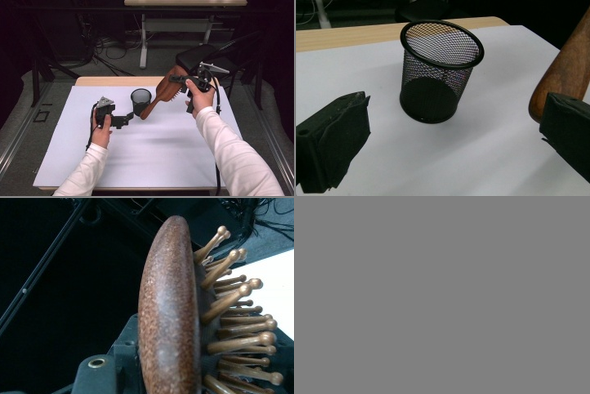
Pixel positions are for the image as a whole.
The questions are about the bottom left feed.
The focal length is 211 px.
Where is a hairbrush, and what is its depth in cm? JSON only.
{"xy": [171, 332], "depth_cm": 5.8}
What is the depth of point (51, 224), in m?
1.169
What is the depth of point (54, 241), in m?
1.160
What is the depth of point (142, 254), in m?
1.538
